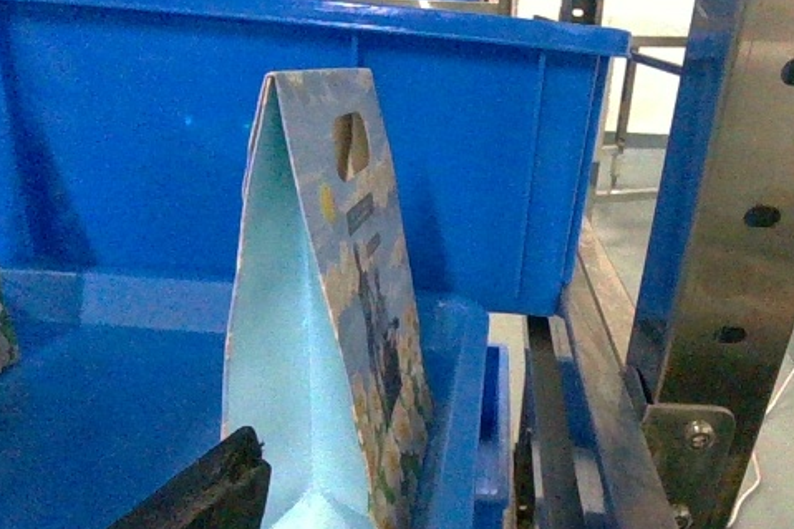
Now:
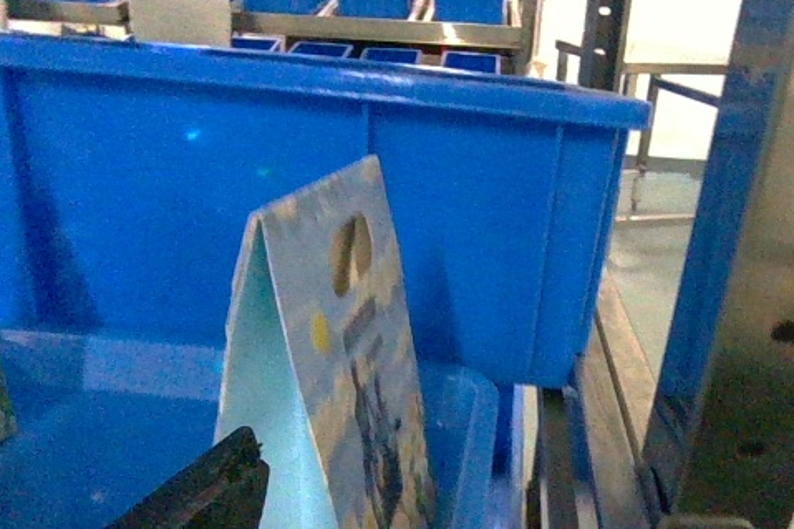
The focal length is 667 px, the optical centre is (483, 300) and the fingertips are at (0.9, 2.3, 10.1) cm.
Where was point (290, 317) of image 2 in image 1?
[302, 176]
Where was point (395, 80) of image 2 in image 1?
[382, 10]
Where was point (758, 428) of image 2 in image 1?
[733, 315]
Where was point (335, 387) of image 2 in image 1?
[341, 258]
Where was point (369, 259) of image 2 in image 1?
[367, 159]
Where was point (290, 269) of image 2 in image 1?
[301, 132]
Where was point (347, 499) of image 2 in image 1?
[355, 361]
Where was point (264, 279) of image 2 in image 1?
[278, 134]
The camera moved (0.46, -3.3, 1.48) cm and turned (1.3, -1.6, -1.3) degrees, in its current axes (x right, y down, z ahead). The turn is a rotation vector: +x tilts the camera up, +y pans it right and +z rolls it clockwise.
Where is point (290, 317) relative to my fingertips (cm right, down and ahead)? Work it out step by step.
In image 1: (302, 176)
Lens distortion: small
Corrected for the turn = (302, 176) rotated by (-1.3, 1.6, 1.3) degrees = (325, 189)
Shift in y = 189 − 317 = -128 px
Pixels from centre = 189 − 300 = -111 px
Depth = (focal length × move down − pixels from centre × move ahead) / shift = (667 × (-3.3) − (-111) × 1.48) / (-128) = (-2201.1 − (-164.28)) / (-128) = -2036.82 / (-128) = 15.9 cm
Right of the camera = (x − centre x) × depth / focal length = (290 − 483) × 15.9 / 667 = -4.6 cm
Down from the camera = (y − centre y) × depth / focal length = (317 − 300) × 15.9 / 667 = 0.4 cm
From the fingertips = (right, down, depth) − fingertips = (-4.6, 0.4, 15.9) − (0.9, 2.3, 10.1) = (-5.5, -1.9, 5.8) cm
Would the fingertips close on that exact spot? no
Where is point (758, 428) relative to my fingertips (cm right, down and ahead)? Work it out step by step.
In image 1: (733, 315)
Lens distortion: small
Corrected for the turn = (733, 315) rotated by (-1.3, 1.6, 1.3) degrees = (754, 336)
Shift in y = 336 − 428 = -92 px
Pixels from centre = 336 − 300 = 36 px
Depth = (focal length × move down − pixels from centre × move ahead) / shift = (667 × (-3.3) − 36 × 1.48) / (-92) = (-2201.1 − 53.28) / (-92) = -2254.38 / (-92) = 24.5 cm
Right of the camera = (x − centre x) × depth / focal length = (758 − 483) × 24.5 / 667 = 10.1 cm
Down from the camera = (y − centre y) × depth / focal length = (428 − 300) × 24.5 / 667 = 4.7 cm
From the fingertips = (right, down, depth) − fingertips = (10.1, 4.7, 24.5) − (0.9, 2.3, 10.1) = (9.2, 2.4, 14.4) cm
Would the fingertips close on that exact spot? no
